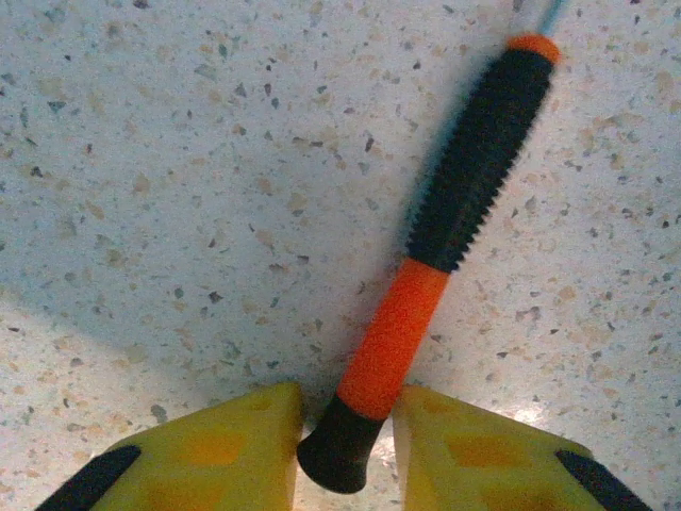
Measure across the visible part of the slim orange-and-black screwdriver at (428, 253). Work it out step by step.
Physical size ≈ 10.1 cm
Edge pixels: (319, 484), (532, 33)
Apparent size = √((532 − 319)² + (484 − 33)²) = 499 px
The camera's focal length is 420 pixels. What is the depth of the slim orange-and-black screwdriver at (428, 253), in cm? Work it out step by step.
Distance from the camera = focal length × physical size ÷ apparent size = 420 × 10.1 ÷ 499 = 8.5 cm
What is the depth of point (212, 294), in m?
0.088
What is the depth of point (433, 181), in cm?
8.5
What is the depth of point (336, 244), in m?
0.088
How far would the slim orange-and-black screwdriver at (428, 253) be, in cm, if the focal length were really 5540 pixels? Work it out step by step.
Distance from the camera = focal length × physical size ÷ apparent size = 5540 × 10.1 ÷ 499 = 112.1 cm
